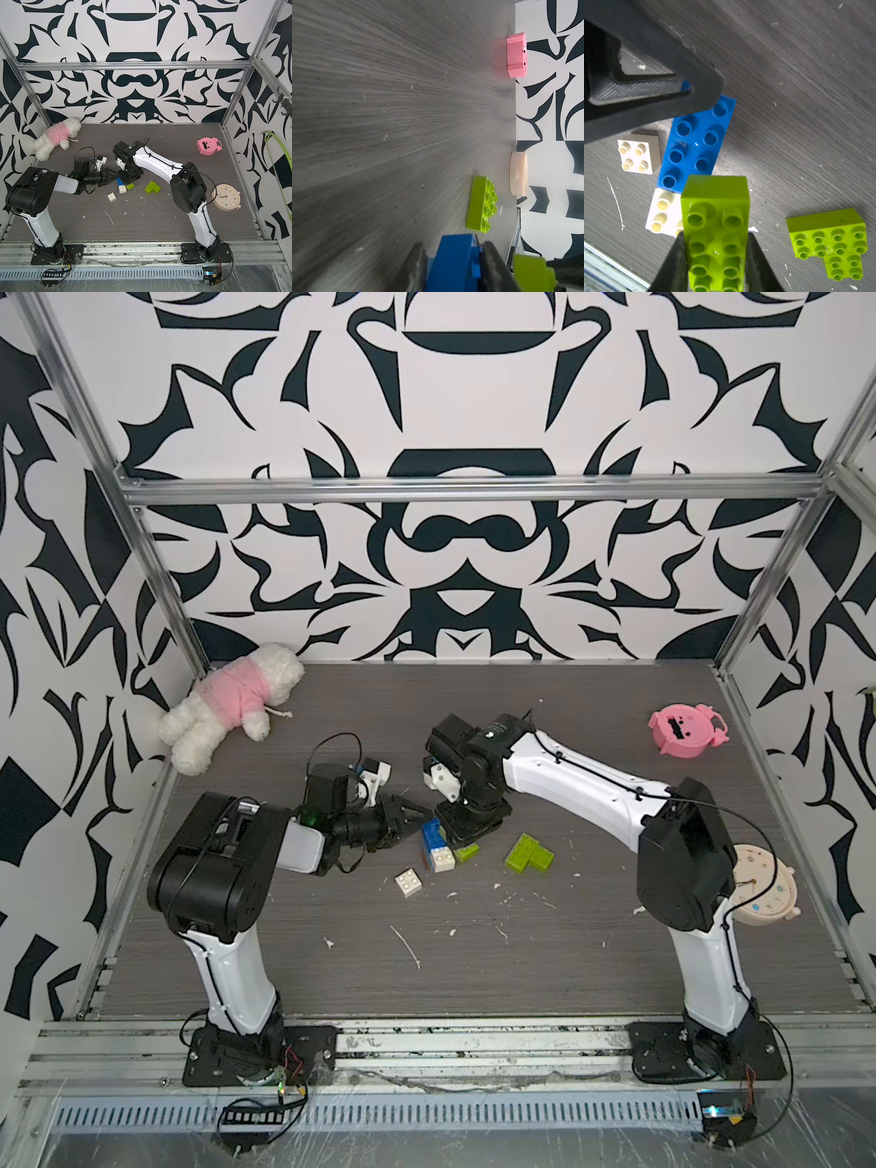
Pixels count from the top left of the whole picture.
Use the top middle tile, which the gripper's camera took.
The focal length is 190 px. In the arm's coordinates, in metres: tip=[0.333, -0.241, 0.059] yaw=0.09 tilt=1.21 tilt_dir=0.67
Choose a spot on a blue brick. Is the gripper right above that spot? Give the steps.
Blue brick: pixel (452, 262)
Going straight down, the gripper lands at: (450, 253)
Offset right in the picture ≈ -0.005 m
Offset up in the picture ≈ -0.001 m
Picture right, in the arm's axes = (cos(yaw), sin(yaw)) = (cos(0.09), sin(0.09)) = (0.996, 0.090)
Picture up, in the arm's axes = (-sin(yaw), cos(yaw)) = (-0.090, 0.996)
Move = offset right × picture right + offset up × picture up = -0.005 × (0.996, 0.090) + (-0.001) × (-0.090, 0.996) = (-0.005, -0.001) m
Target = tip + move = (0.333, -0.241) + (-0.005, -0.001) = (0.328, -0.242) m
Distance to move = √((-0.005)² + (-0.001)²) = 0.005 m
Lined up (within 0.02 m)? 0.005 < 0.02, so yes
